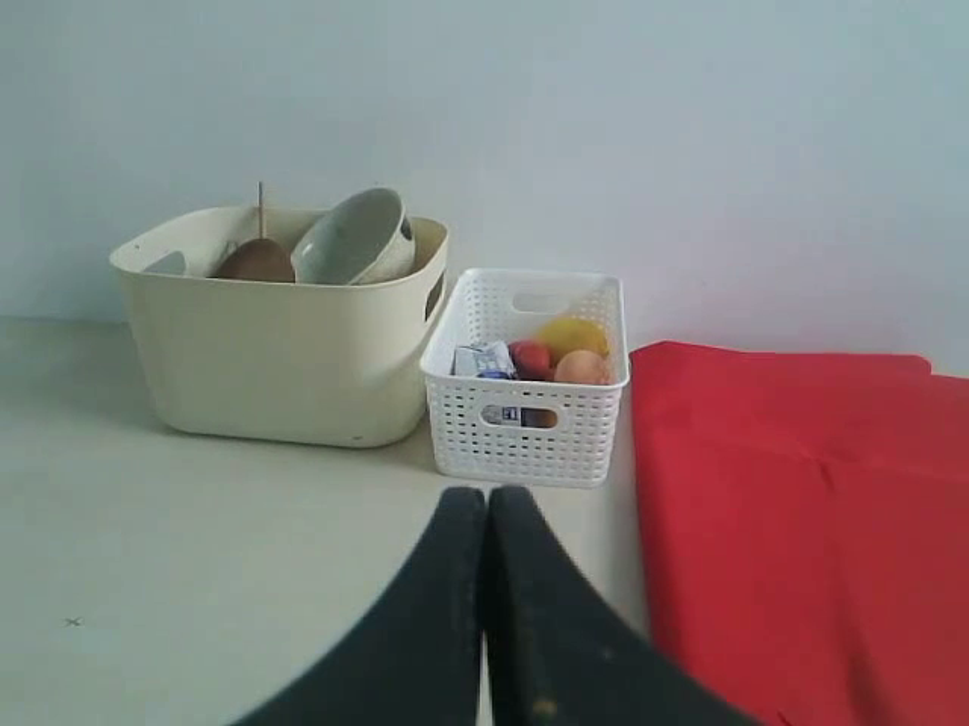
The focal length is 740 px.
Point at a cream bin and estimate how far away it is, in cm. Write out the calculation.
Location: (282, 354)
Edge pixels: (128, 314), (427, 336)
Size in pixels = sqrt((427 - 128)**2 + (336 - 314)**2) = 300 px
Physical size ~ 22.2 cm
Depth = focal length * physical size / size in pixels = 740 * 22.2 / 300 = 54.8 cm
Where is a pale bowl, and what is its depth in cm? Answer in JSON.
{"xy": [355, 233], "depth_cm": 63.4}
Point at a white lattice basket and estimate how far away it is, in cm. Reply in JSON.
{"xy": [527, 403], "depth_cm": 50.9}
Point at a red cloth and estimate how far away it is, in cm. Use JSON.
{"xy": [789, 498], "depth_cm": 51.2}
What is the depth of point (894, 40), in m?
0.571
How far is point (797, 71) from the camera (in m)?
0.591
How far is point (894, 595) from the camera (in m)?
0.435
